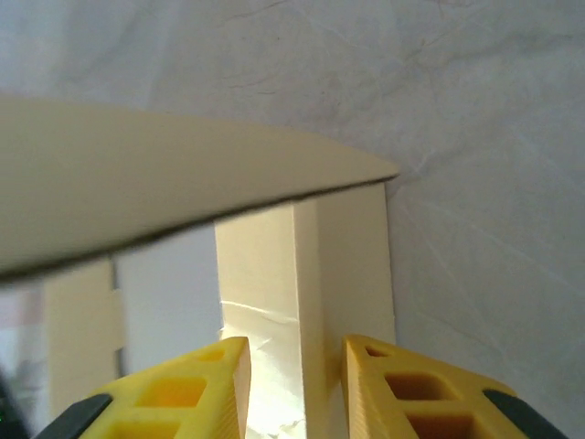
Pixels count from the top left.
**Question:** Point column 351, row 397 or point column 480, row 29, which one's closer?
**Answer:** point column 351, row 397

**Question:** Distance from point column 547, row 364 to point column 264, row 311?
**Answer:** ~3 in

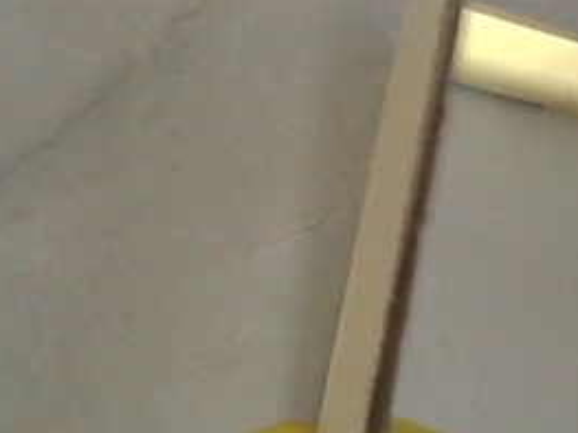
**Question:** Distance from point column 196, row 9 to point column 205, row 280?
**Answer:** ~3 in

